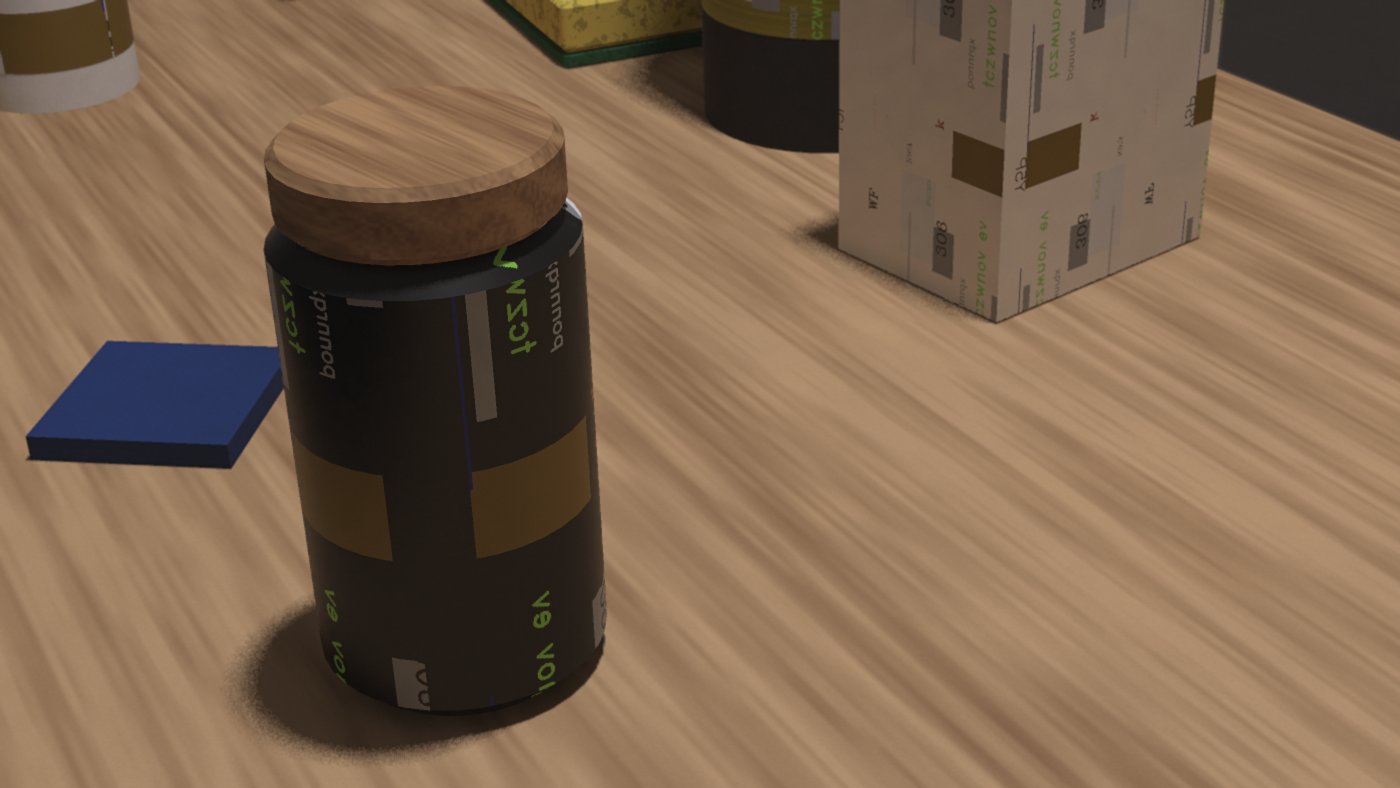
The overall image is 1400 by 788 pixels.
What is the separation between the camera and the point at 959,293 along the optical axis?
1.847ft

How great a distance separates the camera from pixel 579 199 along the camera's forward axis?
0.641 m

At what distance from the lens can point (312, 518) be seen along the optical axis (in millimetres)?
392

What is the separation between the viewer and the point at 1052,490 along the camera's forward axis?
1.565ft

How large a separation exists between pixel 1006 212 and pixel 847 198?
0.210 feet

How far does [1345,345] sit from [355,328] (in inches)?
11.70

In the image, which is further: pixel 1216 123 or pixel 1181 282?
pixel 1216 123

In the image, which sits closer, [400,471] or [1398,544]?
[400,471]

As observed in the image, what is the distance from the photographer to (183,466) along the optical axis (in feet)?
1.635

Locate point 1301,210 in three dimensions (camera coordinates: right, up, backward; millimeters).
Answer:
(187, 57, -618)

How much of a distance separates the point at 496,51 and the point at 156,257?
205 mm

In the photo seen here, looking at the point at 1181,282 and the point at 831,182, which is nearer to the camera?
the point at 1181,282

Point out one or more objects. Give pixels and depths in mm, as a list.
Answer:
- tile (161, 405): 512 mm

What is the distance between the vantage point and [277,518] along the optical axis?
0.476 m

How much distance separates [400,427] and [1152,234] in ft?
0.963

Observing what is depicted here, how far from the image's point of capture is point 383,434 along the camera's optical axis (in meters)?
0.369

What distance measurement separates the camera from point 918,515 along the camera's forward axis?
0.469m

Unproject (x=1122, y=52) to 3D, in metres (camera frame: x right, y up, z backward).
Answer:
(0.116, 0.094, -0.546)
